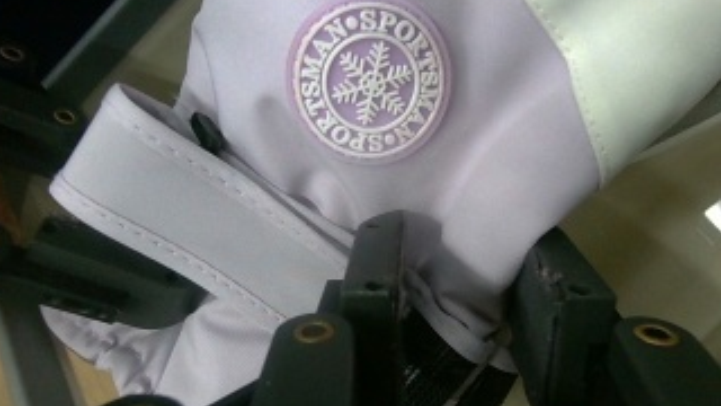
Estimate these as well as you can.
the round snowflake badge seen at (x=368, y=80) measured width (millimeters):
28
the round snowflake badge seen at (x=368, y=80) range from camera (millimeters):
86
